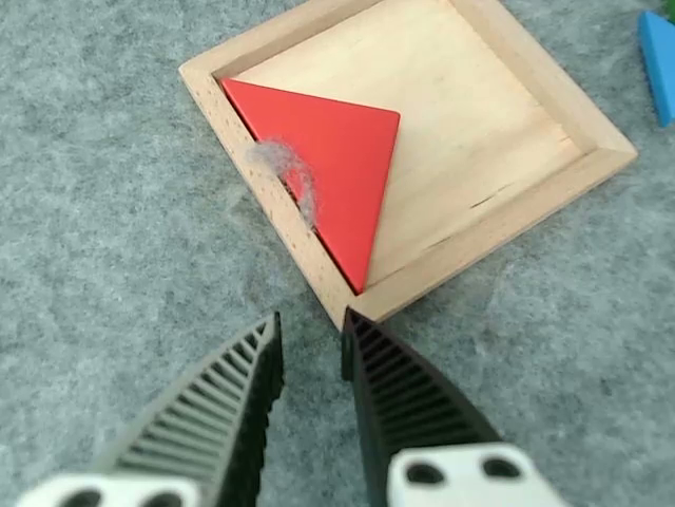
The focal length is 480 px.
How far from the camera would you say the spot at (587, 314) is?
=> ~15.7 centimetres
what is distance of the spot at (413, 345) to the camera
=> ~15.6 centimetres
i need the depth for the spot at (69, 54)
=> ~19.6 centimetres
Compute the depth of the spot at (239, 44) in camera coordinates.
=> ~18.4 centimetres
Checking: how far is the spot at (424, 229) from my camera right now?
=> ~16.5 centimetres
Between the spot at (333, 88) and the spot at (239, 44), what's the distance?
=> ~4.0 centimetres
